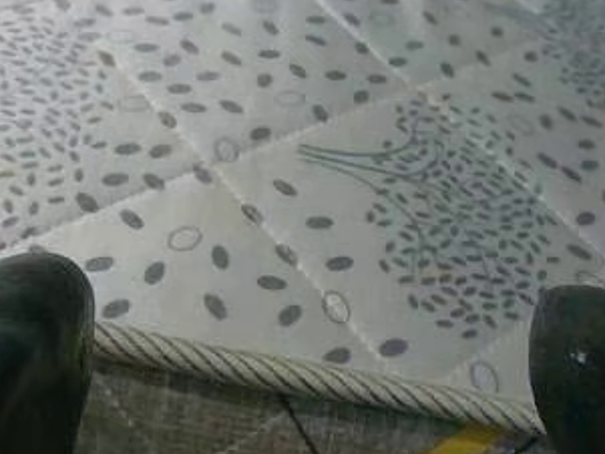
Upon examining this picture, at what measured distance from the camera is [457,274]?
0.272m

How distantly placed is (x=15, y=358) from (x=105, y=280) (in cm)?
17.2

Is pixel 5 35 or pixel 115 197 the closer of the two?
pixel 115 197

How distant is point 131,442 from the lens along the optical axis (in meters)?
0.235

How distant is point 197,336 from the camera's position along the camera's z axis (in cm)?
23.5

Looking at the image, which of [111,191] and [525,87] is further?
[525,87]

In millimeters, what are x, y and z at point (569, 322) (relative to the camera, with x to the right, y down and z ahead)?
(31, 11, 95)

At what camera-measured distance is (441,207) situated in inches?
11.42

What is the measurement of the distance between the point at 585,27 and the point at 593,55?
22mm

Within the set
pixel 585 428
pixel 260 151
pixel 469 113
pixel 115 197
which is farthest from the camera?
pixel 469 113

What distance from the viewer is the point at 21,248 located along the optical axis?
24.1 cm

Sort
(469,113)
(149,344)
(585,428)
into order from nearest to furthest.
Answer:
1. (585,428)
2. (149,344)
3. (469,113)

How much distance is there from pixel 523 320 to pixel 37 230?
15.8 centimetres

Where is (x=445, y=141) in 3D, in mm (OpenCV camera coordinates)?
(55, -33, 315)

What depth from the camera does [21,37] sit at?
11.84 inches

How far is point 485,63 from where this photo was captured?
1.164ft

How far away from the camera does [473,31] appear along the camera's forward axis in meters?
0.369

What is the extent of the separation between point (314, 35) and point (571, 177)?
0.119 m

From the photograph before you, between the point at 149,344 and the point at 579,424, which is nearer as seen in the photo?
the point at 579,424

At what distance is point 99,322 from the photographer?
230mm

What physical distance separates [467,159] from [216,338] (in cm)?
12.9

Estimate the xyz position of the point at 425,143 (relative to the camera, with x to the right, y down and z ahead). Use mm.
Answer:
(47, -32, 311)

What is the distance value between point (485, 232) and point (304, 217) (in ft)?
0.215
